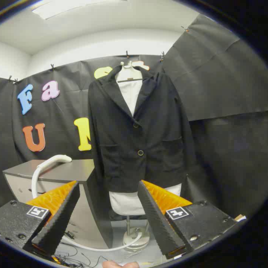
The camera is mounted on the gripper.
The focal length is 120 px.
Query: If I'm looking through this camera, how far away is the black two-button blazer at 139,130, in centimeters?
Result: 49.8 cm
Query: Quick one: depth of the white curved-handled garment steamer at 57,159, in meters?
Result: 0.556 m
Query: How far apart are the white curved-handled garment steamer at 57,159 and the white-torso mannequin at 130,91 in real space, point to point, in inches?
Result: 22.1 in
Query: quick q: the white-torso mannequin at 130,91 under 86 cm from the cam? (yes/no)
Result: yes
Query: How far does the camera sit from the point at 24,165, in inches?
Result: 19.5 in
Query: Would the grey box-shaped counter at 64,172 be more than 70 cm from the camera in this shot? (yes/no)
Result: no
